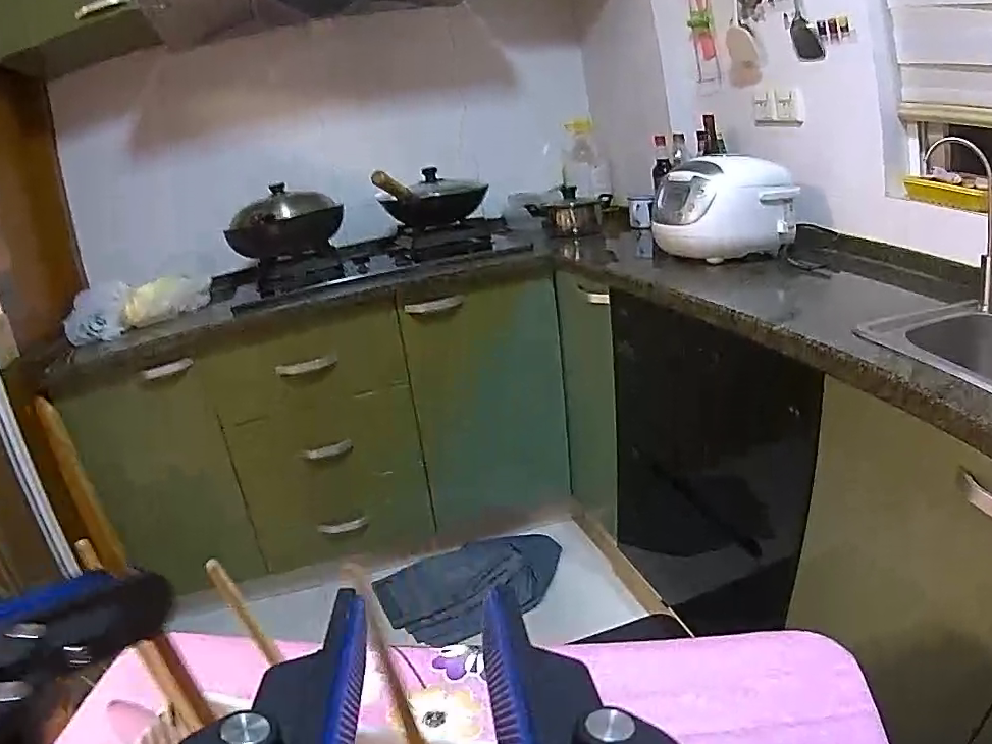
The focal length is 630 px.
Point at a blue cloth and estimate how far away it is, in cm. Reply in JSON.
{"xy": [434, 597], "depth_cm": 160.5}
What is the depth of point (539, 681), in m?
0.091
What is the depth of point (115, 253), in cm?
171.2
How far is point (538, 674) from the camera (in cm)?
9.3
